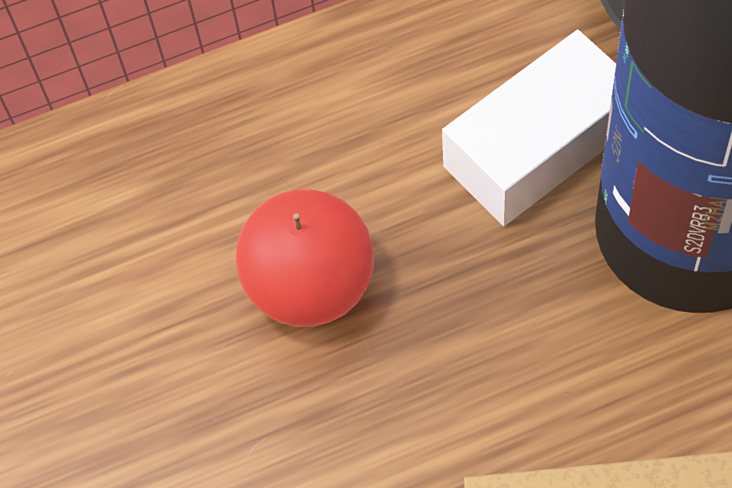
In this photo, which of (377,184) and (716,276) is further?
(377,184)

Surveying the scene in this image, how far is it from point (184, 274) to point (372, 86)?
130 millimetres

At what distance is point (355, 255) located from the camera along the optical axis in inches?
26.06

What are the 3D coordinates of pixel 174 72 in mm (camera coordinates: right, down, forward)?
(-93, -83, 765)

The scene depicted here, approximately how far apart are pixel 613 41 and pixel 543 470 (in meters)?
0.230

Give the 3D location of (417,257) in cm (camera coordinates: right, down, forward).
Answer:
(2.3, 0.6, 71.0)

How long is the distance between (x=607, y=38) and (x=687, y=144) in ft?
0.638

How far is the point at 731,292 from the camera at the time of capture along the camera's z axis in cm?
67.2

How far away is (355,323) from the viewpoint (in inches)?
27.41

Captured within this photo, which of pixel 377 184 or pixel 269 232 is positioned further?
pixel 377 184

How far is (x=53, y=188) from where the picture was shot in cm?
73.8

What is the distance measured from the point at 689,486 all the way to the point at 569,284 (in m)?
0.113

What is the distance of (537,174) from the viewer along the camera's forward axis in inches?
27.39

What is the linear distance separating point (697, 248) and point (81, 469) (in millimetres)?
275

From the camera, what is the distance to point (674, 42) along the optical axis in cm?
53.0

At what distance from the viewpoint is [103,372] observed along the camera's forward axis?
69.3 cm

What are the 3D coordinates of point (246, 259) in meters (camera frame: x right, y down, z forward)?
(-0.050, 0.007, 0.664)

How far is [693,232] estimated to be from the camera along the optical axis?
0.626m

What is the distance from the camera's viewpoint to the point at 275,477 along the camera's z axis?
2.183ft

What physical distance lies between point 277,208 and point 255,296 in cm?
3.9
